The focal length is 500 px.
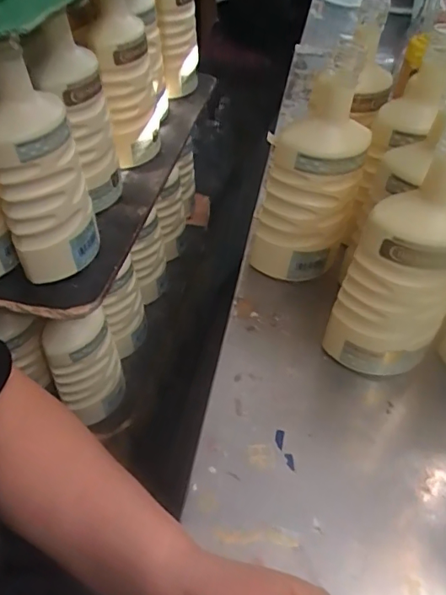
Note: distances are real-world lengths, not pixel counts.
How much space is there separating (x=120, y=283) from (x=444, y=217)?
452mm

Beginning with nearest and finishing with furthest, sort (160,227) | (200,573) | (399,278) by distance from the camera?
(200,573) < (399,278) < (160,227)

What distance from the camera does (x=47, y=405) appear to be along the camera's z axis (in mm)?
382

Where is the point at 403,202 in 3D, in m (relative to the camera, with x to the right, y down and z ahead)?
(0.150, -0.079, 0.417)

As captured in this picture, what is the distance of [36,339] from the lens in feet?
2.095

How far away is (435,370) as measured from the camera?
53.4cm

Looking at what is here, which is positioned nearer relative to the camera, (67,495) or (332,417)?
(67,495)

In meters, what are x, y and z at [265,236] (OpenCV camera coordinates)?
(0.047, -0.068, 0.556)

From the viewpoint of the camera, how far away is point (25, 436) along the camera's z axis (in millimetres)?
342

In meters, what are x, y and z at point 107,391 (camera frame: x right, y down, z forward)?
(-0.165, 0.134, 0.722)

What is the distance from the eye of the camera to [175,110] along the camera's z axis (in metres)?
0.781

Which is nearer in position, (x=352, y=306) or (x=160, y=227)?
(x=352, y=306)

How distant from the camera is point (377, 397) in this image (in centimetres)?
49.5

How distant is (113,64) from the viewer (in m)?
0.568

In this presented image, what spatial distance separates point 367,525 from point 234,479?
0.112 m

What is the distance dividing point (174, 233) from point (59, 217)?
0.409m

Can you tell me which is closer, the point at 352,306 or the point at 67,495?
the point at 67,495

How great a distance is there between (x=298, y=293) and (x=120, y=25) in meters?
0.362

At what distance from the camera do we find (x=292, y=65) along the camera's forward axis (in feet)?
2.969

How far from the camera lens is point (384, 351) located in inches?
18.69

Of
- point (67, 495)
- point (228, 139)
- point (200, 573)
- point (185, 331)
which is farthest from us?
point (228, 139)

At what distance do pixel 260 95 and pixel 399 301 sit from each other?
962 millimetres

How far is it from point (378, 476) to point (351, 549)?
0.226ft
